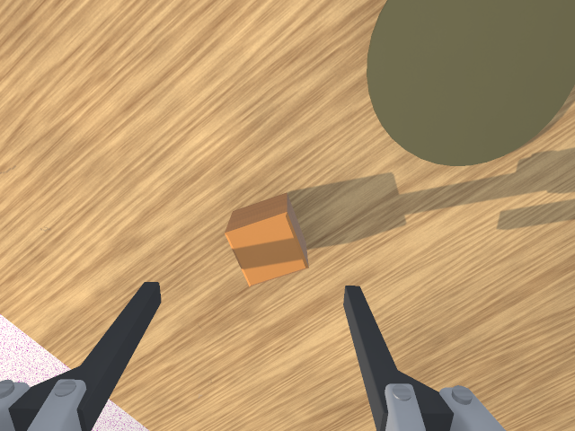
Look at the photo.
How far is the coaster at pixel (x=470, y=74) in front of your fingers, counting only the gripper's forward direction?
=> 3.7 cm
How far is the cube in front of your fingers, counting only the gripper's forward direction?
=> 1.5 cm
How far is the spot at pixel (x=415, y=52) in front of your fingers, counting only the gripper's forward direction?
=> 3.7 cm
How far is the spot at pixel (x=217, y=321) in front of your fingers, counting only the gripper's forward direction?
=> 4.4 cm
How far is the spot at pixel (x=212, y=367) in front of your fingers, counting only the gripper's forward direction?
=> 4.5 cm
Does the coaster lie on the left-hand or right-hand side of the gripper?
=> Right
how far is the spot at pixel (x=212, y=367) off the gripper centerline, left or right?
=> Left: 2.9 cm
